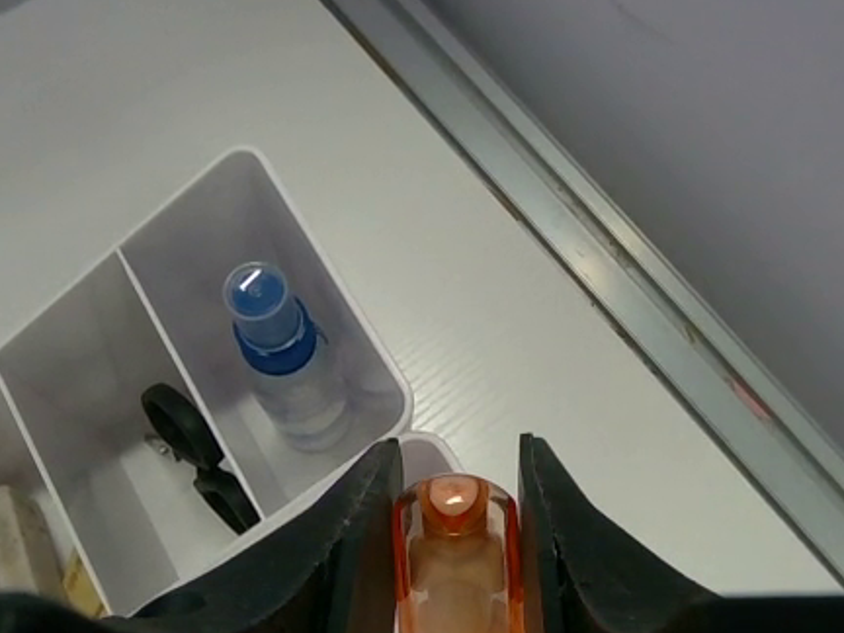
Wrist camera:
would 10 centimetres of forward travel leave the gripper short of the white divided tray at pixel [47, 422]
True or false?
False.

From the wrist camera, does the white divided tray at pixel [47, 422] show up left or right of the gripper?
Left, as far as I can tell.

